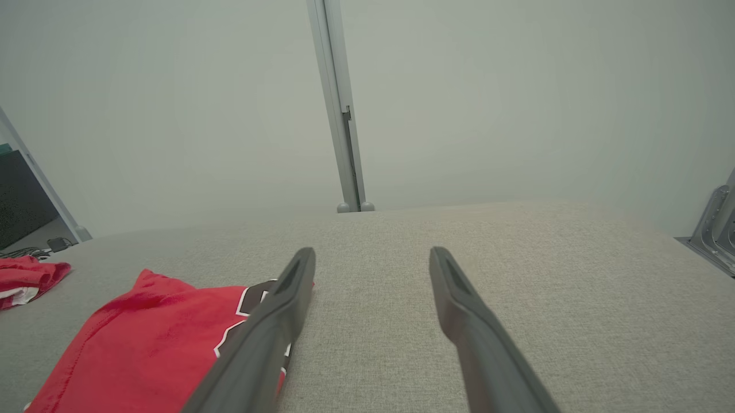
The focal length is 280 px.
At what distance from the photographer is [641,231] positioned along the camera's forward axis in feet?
1.185

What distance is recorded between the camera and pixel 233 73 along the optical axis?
68.9cm

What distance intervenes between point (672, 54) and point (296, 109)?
85.5 cm

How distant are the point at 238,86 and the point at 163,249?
460 millimetres

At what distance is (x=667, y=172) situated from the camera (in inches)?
27.18

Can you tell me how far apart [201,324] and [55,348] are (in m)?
0.195

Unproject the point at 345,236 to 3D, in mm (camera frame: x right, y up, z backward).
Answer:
(-32, -10, -419)

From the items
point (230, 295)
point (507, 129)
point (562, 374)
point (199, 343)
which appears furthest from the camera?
point (507, 129)

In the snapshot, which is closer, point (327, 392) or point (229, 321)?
point (327, 392)

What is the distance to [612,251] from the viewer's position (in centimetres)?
33.0

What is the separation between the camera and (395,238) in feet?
1.302

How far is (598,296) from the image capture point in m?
0.272

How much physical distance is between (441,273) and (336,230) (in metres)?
0.353

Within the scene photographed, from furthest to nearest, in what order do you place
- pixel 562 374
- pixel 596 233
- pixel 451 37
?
pixel 451 37 > pixel 596 233 > pixel 562 374

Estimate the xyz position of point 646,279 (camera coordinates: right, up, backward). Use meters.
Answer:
(0.293, -0.052, -0.285)

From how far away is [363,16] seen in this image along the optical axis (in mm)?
602

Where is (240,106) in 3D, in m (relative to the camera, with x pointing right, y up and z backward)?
(-0.327, 0.319, -0.728)

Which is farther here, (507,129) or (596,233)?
(507,129)

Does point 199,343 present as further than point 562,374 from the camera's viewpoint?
Yes

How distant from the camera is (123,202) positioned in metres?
0.916

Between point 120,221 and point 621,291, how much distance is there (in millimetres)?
1303

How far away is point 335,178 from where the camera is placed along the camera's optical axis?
2.652 ft

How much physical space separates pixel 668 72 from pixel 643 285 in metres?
0.634
